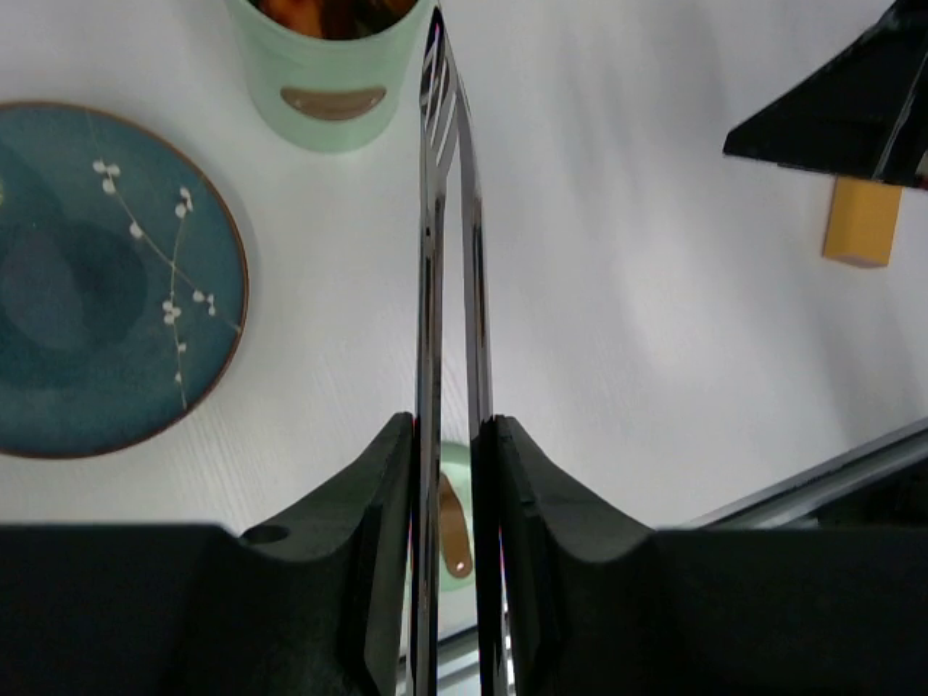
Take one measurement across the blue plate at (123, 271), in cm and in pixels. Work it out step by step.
Physical size ≈ 20.1 cm
Opposite edges: (123, 121), (123, 447)
Size in the image = 447 - 121 = 326 px
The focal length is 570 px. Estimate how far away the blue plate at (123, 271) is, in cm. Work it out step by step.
Depth = focal length × physical size / size in the image = 570 × 20.1 / 326 = 35.1 cm
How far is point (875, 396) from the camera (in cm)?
52.5
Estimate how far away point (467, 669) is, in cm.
43.7
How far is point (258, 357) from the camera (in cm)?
39.3
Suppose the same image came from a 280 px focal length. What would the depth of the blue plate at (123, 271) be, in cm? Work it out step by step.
Depth = focal length × physical size / size in the image = 280 × 20.1 / 326 = 17.3 cm
